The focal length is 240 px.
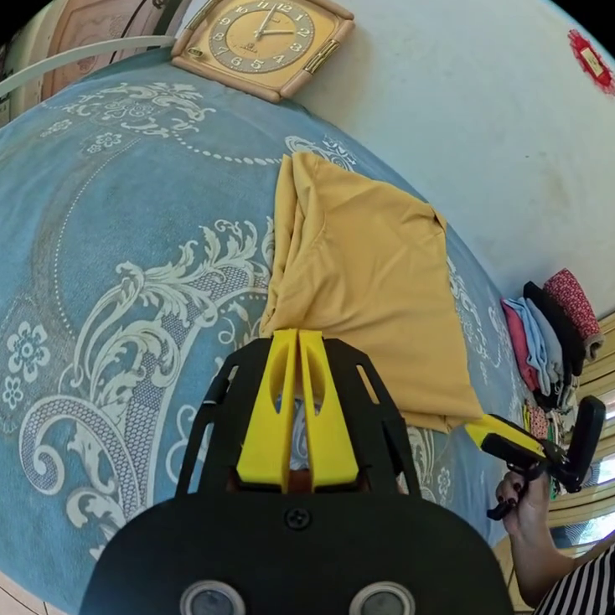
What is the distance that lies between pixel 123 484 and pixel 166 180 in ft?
0.988

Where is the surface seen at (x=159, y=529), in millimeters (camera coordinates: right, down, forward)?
(-36, 52, 32)

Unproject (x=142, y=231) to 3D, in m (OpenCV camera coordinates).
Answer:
(-0.154, -0.077, 0.187)

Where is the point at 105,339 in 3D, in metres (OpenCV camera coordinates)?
(-0.146, 0.018, 0.132)

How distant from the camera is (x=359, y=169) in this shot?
56.8 centimetres

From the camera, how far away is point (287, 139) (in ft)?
1.451

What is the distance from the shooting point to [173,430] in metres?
0.129

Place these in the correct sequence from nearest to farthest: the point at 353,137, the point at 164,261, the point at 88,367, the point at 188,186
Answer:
the point at 88,367 < the point at 164,261 < the point at 188,186 < the point at 353,137

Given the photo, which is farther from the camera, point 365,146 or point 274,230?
point 365,146

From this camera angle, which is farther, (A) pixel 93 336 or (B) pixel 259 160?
(B) pixel 259 160

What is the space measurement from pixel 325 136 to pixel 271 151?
0.996ft

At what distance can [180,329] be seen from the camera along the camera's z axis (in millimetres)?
168

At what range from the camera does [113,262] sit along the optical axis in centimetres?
15.9

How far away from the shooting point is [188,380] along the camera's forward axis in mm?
152

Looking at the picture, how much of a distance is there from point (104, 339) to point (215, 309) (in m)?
0.094

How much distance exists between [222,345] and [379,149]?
87.8 cm

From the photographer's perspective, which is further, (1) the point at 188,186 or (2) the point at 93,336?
(1) the point at 188,186

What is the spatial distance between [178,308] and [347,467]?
17.2 centimetres

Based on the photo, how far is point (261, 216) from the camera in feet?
0.916

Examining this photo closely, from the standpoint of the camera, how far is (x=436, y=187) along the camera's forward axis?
2.585 ft

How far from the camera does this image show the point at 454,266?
0.659 metres

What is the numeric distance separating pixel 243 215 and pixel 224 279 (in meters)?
0.099

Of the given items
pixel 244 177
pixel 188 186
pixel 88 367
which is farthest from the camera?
pixel 244 177
